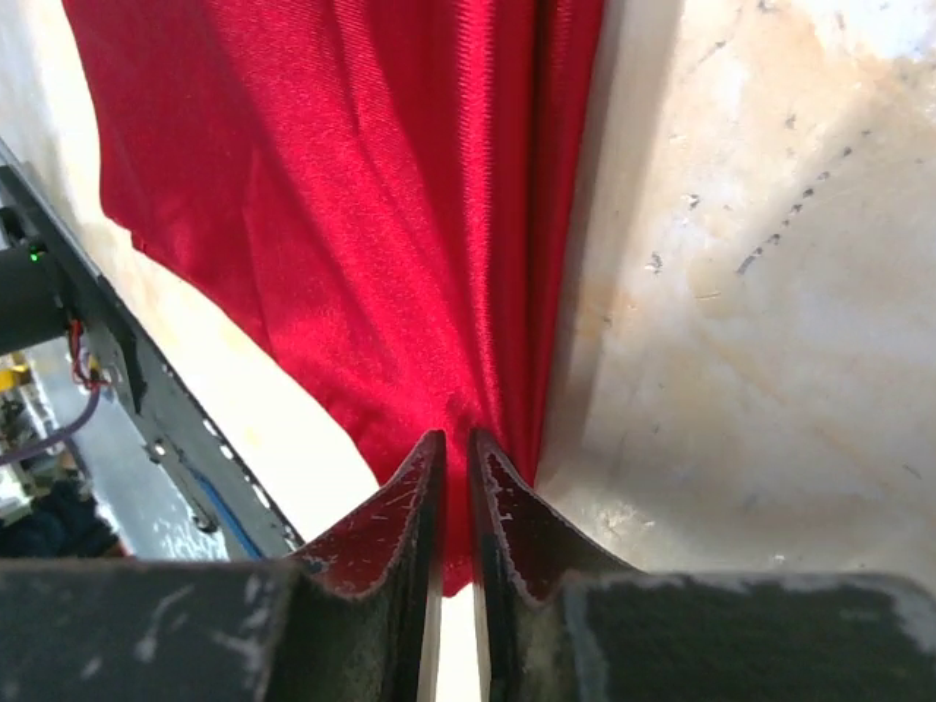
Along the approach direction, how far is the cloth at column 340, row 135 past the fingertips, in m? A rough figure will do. approx. 0.05 m
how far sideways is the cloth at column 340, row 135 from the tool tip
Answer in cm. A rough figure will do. left by 3 cm
